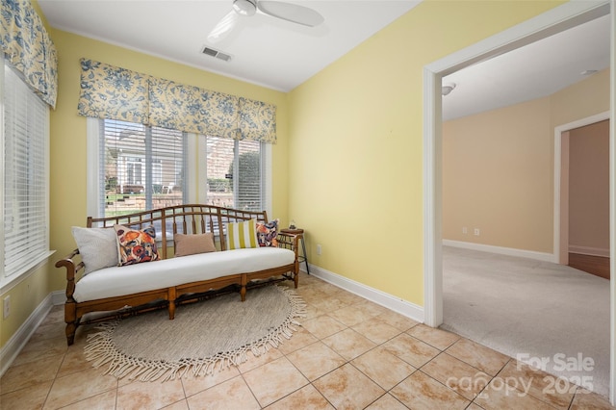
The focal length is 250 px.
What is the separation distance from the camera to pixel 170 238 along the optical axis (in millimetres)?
3008

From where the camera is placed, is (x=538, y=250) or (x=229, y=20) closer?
(x=229, y=20)

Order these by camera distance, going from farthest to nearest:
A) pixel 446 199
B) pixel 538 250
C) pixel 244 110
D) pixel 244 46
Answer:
pixel 446 199 > pixel 538 250 > pixel 244 110 > pixel 244 46

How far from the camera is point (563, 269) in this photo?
3709 mm

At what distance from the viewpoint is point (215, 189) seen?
344 cm

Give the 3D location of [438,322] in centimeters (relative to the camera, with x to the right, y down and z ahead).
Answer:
(112, 101, 214)

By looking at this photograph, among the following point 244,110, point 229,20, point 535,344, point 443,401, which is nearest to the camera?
point 443,401

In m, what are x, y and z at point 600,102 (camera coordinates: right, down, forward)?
(3.99, -1.40, 3.40)

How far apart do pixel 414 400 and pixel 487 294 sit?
2012 millimetres

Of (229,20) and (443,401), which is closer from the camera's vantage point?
(443,401)

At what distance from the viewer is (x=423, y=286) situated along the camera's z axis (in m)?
2.19

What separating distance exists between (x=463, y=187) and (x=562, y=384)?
4.48m

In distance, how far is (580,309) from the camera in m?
2.42

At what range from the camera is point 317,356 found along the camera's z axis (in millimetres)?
1737

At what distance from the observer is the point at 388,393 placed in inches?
55.4

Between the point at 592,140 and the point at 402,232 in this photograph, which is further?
the point at 592,140

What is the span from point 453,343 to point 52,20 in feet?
15.1

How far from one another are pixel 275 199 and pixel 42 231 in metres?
2.59

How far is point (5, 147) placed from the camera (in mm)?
1772

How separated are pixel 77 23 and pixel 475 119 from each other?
6.25m

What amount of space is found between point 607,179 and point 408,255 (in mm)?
5215

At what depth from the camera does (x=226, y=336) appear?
1.99 m

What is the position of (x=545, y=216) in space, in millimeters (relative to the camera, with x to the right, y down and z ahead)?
(4000, 187, 4195)
